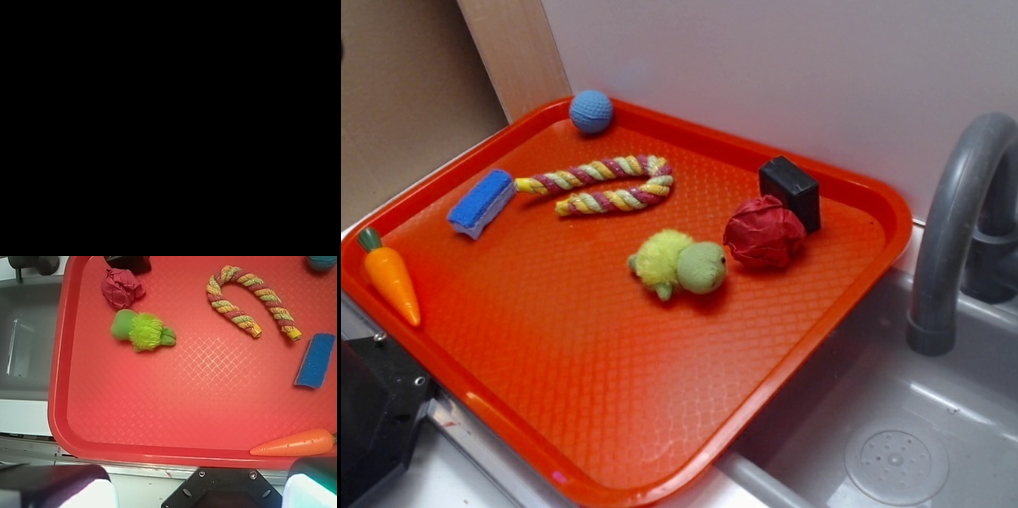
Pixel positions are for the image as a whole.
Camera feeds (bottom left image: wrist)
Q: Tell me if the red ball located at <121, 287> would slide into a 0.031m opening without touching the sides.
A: No
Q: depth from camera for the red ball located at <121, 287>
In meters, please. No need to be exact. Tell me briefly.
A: Around 0.27m.
